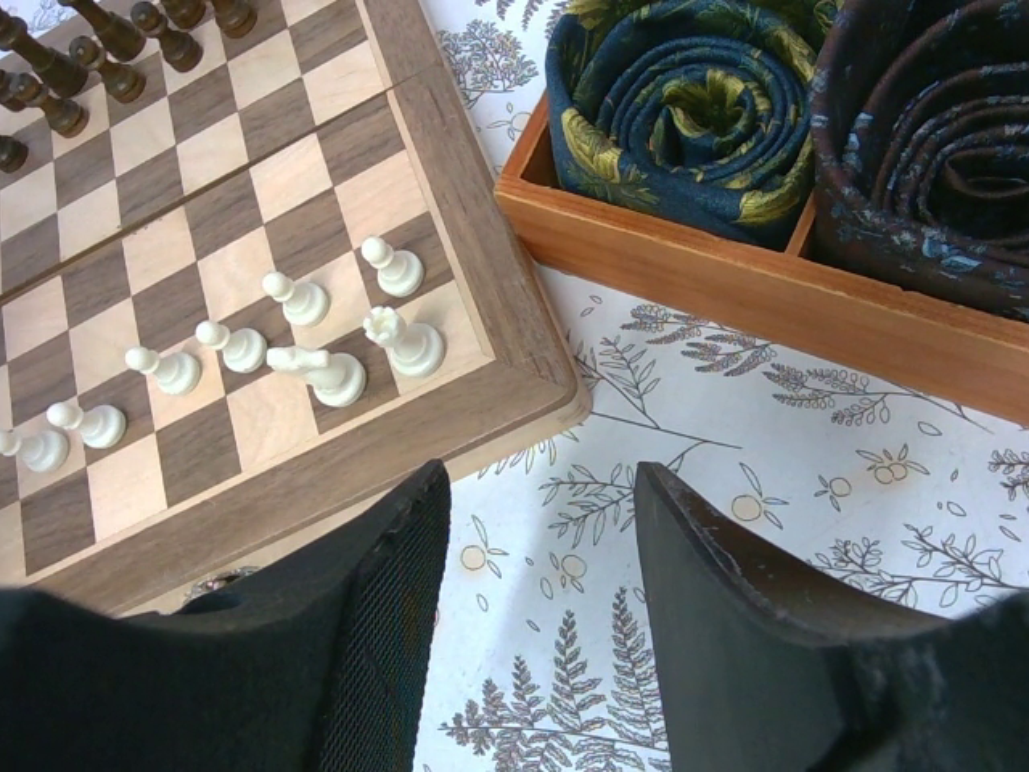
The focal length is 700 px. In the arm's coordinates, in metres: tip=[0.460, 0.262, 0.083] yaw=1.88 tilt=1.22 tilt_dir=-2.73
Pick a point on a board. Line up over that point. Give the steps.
Board: pixel (291, 151)
Where the gripper would land: (611, 528)
Offset right in the picture ≈ -0.114 m
Offset up in the picture ≈ 0.145 m
Picture right, in the arm's axes = (cos(yaw), sin(yaw)) = (cos(1.88), sin(1.88)) = (-0.304, 0.953)
Picture up, in the arm's axes = (-sin(yaw), cos(yaw)) = (-0.953, -0.304)
Move = offset right × picture right + offset up × picture up = -0.114 × (-0.304, 0.953) + 0.145 × (-0.953, -0.304) = (-0.104, -0.153) m
Target = tip + move = (0.460, 0.262) + (-0.104, -0.153) = (0.356, 0.109) m
Length of the move = √((-0.104)² + (-0.153)²) = 0.185 m
Lined up already (within 0.02 m)? 0.185 ≥ 0.02, so no
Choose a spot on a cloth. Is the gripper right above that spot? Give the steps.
Cloth: pixel (1015, 124)
Where the gripper would land: (611, 528)
Offset right in the picture ≈ 0.120 m
Offset up in the picture ≈ 0.096 m
Picture right, in the arm's axes = (cos(yaw), sin(yaw)) = (cos(1.88), sin(1.88)) = (-0.304, 0.953)
Picture up, in the arm's axes = (-sin(yaw), cos(yaw)) = (-0.953, -0.304)
Move = offset right × picture right + offset up × picture up = 0.120 × (-0.304, 0.953) + 0.096 × (-0.953, -0.304) = (-0.128, 0.085) m
Target = tip + move = (0.460, 0.262) + (-0.128, 0.085) = (0.332, 0.347) m
Length of the move = √((-0.128)² + 0.085²) = 0.154 m
Lined up (within 0.02 m)? 0.154 ≥ 0.02, so no
